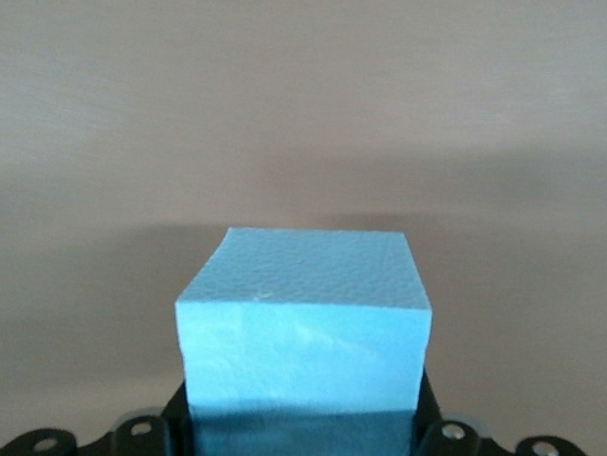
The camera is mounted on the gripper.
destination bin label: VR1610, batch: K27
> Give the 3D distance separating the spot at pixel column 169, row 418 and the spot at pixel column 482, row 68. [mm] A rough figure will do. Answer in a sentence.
A string stretched from the spot at pixel column 169, row 418 to the spot at pixel column 482, row 68 would measure 225 millimetres.
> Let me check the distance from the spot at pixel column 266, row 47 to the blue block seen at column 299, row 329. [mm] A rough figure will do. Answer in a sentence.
A string stretched from the spot at pixel column 266, row 47 to the blue block seen at column 299, row 329 would measure 172 millimetres.
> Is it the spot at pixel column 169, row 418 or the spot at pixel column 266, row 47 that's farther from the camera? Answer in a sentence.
Between the spot at pixel column 169, row 418 and the spot at pixel column 266, row 47, the object deeper in the scene is the spot at pixel column 266, row 47.
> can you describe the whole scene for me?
a light blue block with a slightly textured top sits at the bottom middle of the view, with black gripper parts on both sides of it. behind it is a plain, greyish-beige surface with a soft sheen and some blurry shadows.
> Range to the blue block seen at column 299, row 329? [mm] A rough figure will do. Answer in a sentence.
The camera is separated from the blue block seen at column 299, row 329 by 114 millimetres.
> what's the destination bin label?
the destination bin label is VR1610.
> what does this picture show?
it shows a light blue block between black gripper parts, in front of a plain greyish surface.
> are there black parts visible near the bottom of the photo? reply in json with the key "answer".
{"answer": "yes"}
